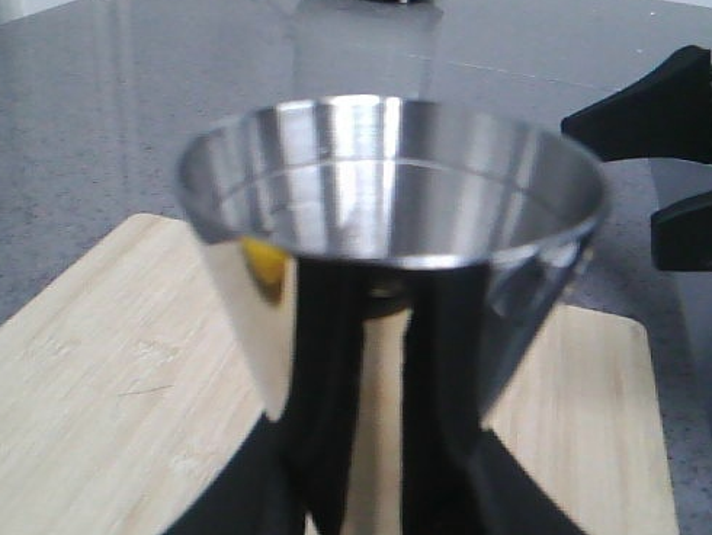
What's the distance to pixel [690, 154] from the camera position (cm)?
33.3 centimeters

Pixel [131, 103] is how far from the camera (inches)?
22.8 inches

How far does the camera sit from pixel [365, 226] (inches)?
4.4 inches

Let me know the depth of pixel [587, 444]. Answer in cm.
28.2 centimeters

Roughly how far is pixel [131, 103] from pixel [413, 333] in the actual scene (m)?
0.562 meters

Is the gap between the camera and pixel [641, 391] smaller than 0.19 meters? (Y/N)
N

